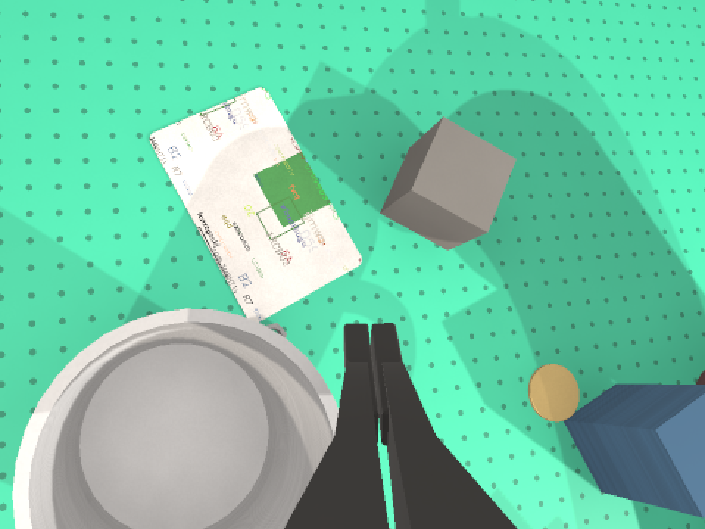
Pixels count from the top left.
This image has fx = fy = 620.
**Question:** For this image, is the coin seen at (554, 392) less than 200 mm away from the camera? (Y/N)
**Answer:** N

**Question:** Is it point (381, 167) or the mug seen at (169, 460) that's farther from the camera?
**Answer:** point (381, 167)

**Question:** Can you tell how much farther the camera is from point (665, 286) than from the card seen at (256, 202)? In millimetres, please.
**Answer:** 55 mm

